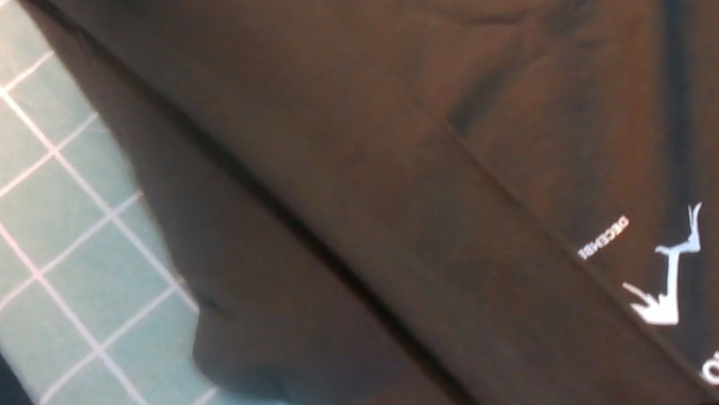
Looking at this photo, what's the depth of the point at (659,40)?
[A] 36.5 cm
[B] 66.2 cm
[A]
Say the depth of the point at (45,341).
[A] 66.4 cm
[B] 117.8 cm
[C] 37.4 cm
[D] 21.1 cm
[C]
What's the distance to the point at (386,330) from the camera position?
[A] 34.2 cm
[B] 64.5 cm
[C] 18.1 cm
[A]
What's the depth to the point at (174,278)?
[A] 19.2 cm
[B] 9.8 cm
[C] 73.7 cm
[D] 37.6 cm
[D]
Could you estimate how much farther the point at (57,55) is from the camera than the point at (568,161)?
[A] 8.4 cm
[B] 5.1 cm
[A]
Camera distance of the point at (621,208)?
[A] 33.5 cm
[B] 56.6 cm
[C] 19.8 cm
[A]
